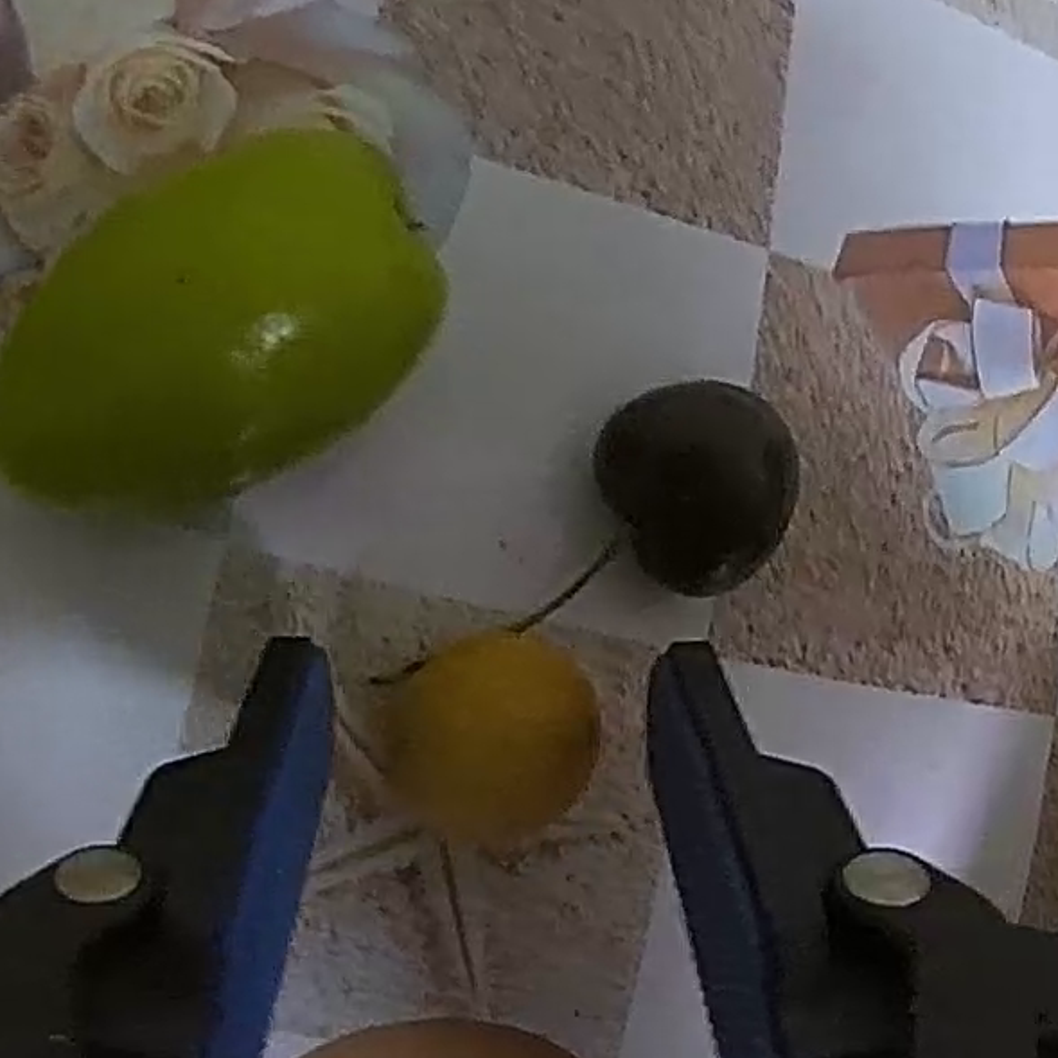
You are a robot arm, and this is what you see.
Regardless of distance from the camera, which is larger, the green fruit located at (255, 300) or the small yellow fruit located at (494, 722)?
The green fruit
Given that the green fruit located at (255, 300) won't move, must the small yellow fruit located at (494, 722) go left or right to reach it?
Left
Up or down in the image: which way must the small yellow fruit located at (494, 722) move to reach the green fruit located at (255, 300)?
Up
